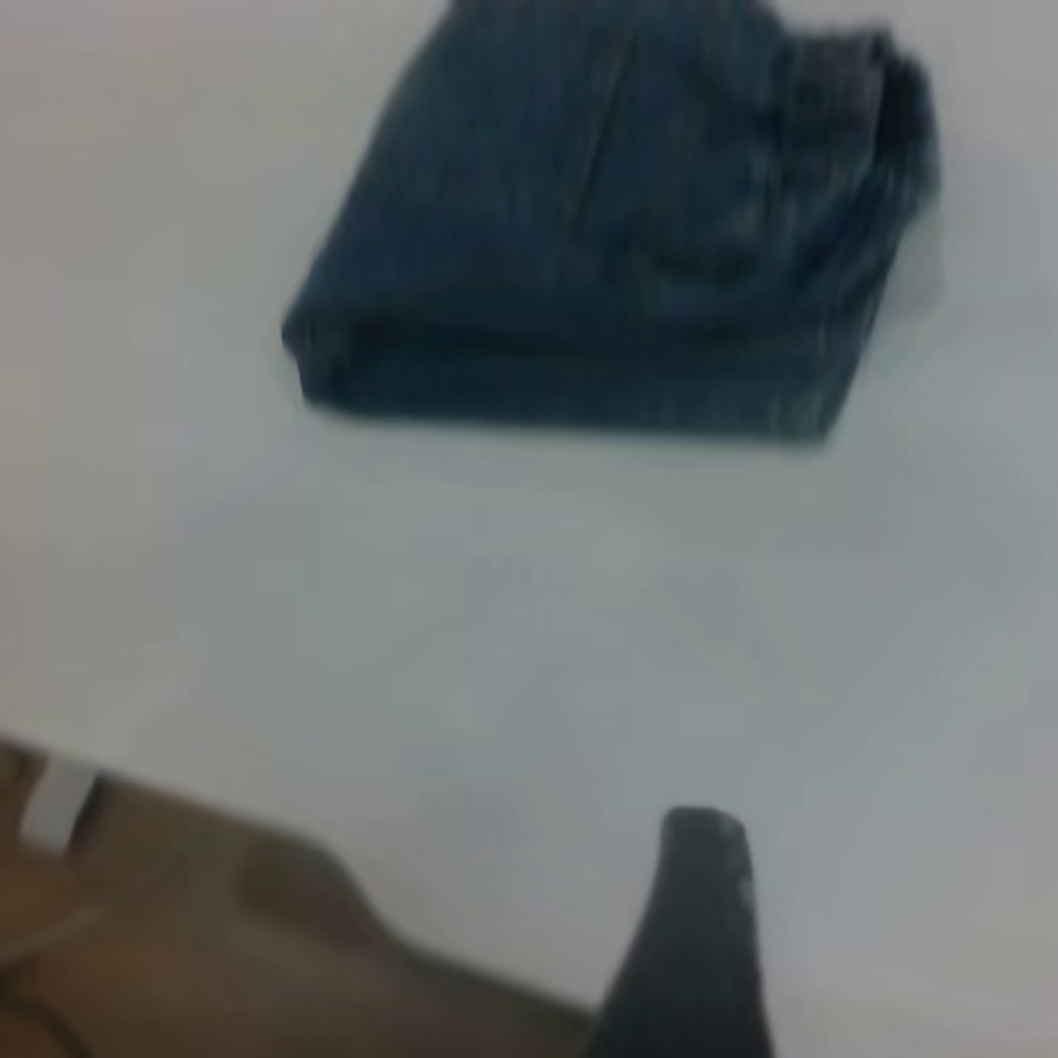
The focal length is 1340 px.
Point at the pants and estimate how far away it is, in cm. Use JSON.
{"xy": [605, 221], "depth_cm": 60.4}
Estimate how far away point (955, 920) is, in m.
0.478
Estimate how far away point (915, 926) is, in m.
0.479
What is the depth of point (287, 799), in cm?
53.3
